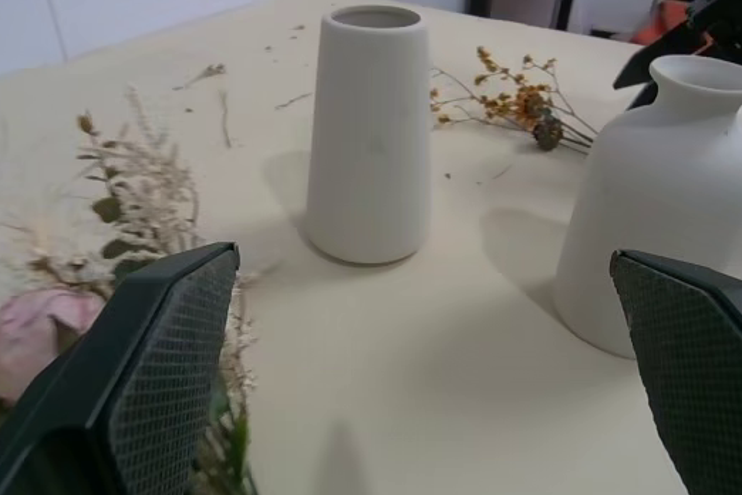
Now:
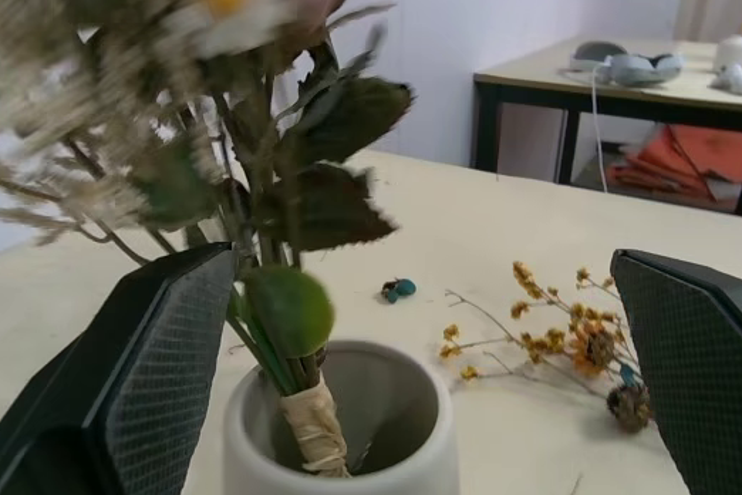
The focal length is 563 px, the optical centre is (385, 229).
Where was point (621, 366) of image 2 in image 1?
[545, 113]
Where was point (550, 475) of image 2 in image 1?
[490, 165]
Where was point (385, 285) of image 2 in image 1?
hidden
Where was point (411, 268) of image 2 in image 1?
hidden
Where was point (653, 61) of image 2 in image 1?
out of view
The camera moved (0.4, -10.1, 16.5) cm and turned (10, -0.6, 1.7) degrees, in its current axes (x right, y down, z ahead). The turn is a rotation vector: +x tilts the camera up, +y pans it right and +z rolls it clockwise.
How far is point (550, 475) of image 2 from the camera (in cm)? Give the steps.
In image 1: (490, 165)
Lens distortion: small
Without the rotation = (490, 165) rotated by (-10, 0.6, -1.7) degrees = (495, 260)
Parallax in y = 260 - 475 = -215 px
Pixels from centre = 260 - 229 = 31 px
Depth = (focal length * move down - pixels from centre * move ahead) / parallax = (563 * (-10.1) - 31 * 16.5) / (-215) = (-5686.3 - 511.5) / (-215) = -6197.8 / (-215) = 28.8 cm
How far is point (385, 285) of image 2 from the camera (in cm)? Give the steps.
In image 1: hidden, so can't triangulate
Depth ~ 44.5 cm
